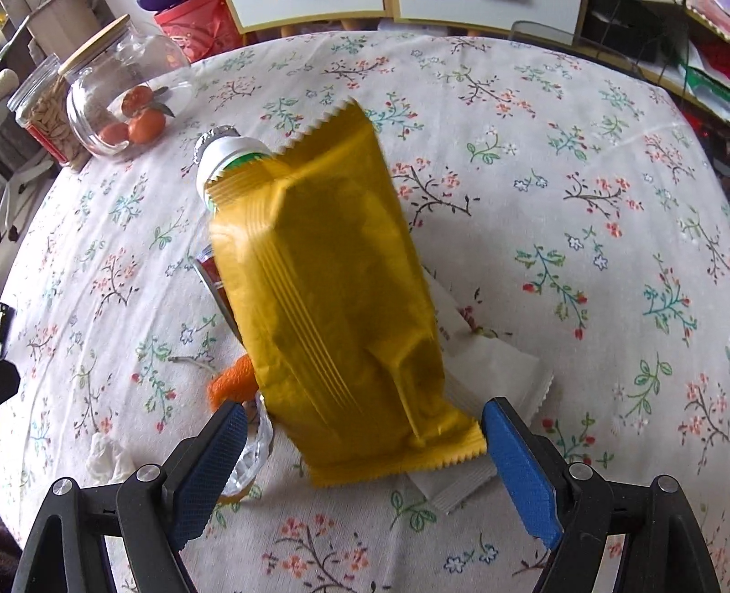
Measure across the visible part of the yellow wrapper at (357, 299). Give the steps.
Physical size ≈ 5.4 cm
Endpoints: (243, 340), (422, 276)
Size in the image = √((422 - 243)² + (340 - 276)²) = 190 px
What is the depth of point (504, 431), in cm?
8.8
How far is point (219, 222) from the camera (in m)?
0.081
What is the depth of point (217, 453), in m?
0.080
